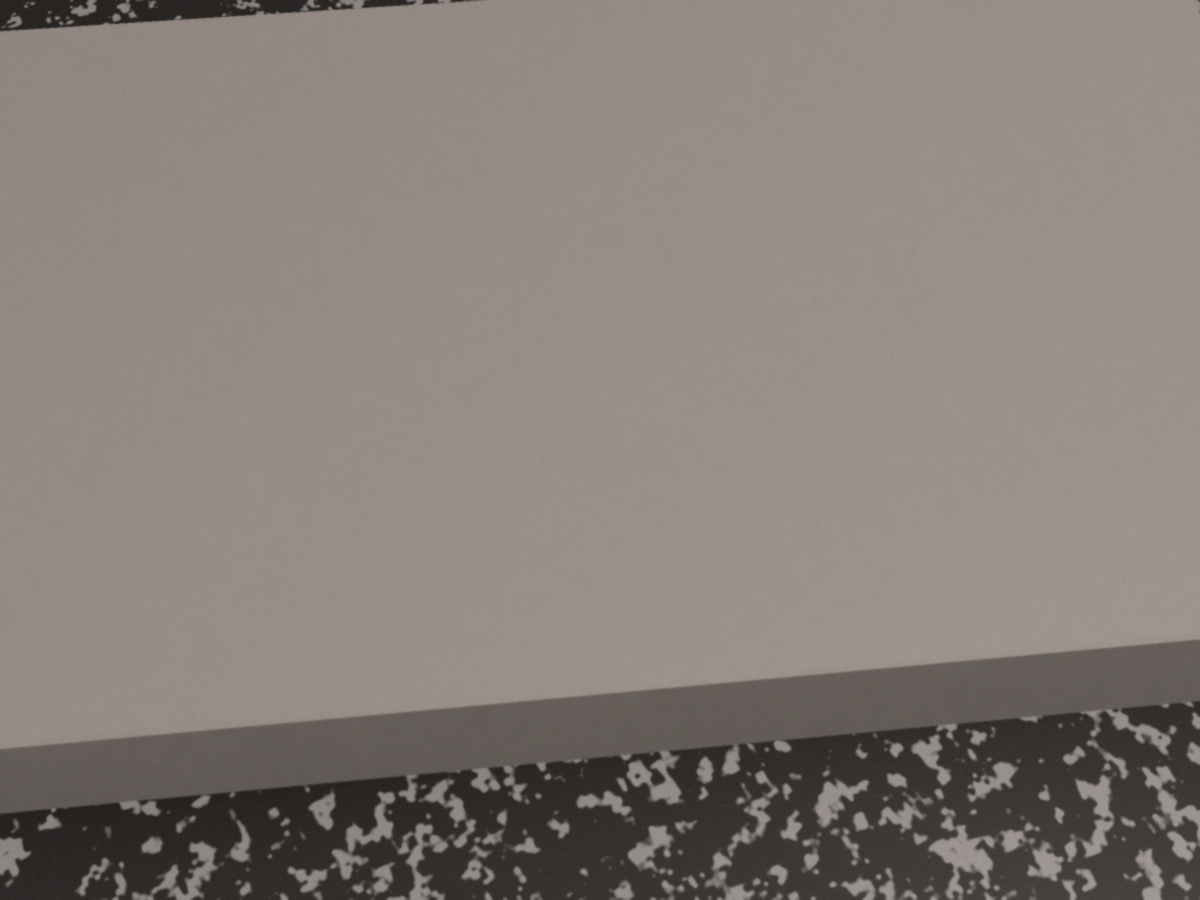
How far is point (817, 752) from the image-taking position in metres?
0.245

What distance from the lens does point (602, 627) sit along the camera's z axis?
223mm

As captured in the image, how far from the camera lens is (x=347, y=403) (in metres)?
0.244

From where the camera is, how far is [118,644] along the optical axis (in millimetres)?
221

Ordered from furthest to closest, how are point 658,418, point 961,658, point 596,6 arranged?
point 596,6, point 658,418, point 961,658

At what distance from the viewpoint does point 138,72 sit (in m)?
0.284

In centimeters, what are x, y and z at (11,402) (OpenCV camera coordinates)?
(-10.0, -0.8, 24.4)

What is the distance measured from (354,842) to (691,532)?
76 millimetres

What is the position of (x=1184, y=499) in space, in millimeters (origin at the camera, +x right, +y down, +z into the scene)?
(96, 8, 235)

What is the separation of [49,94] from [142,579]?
0.111 metres

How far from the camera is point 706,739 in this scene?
241 millimetres

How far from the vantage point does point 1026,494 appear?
23.6 cm

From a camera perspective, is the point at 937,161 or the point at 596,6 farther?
the point at 596,6

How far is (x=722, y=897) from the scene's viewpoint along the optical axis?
0.764ft

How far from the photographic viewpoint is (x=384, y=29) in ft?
0.952

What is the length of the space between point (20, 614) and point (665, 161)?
5.51 inches

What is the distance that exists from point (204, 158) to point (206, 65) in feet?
0.081

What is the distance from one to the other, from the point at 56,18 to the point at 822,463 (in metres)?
0.218

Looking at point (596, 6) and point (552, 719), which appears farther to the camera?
point (596, 6)

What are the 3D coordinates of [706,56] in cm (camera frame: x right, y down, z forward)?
(2.1, -7.9, 28.7)

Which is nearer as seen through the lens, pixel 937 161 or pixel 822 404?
pixel 822 404

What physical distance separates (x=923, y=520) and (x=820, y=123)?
8.8cm

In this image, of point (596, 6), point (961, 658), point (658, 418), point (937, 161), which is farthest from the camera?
point (596, 6)
